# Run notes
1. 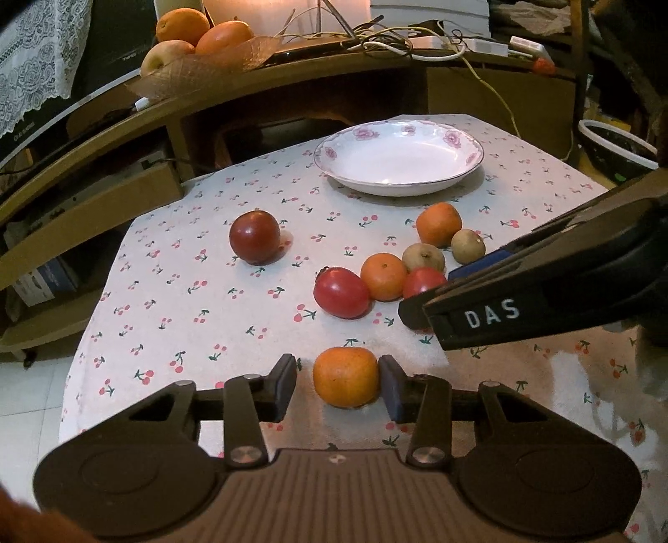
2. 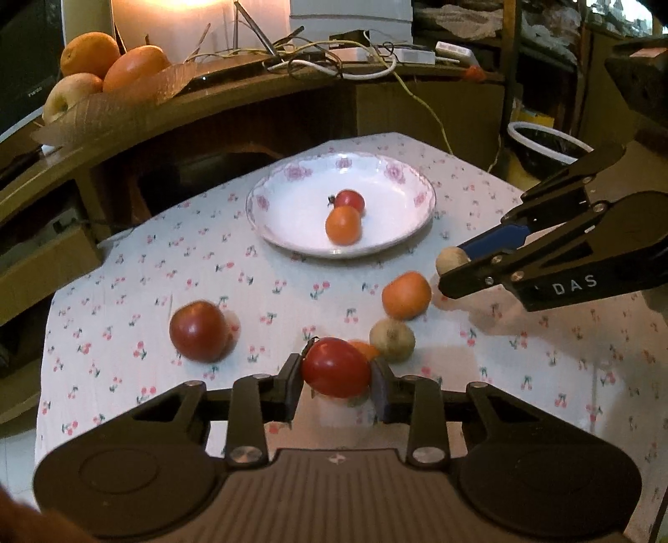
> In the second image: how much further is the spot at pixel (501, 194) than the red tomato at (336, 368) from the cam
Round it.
About 20 cm
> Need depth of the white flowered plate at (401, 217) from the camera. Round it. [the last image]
About 29 cm
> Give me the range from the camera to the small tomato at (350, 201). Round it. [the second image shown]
About 28 cm
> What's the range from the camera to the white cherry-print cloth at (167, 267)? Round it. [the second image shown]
About 28 cm
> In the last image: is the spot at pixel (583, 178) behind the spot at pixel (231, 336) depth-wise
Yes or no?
No
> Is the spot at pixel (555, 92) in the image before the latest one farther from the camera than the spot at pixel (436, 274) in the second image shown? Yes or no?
Yes
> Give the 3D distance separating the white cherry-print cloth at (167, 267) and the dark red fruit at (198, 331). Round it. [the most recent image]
About 13 cm
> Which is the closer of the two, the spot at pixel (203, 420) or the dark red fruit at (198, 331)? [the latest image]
The spot at pixel (203, 420)
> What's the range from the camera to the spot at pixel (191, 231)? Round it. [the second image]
About 32 cm
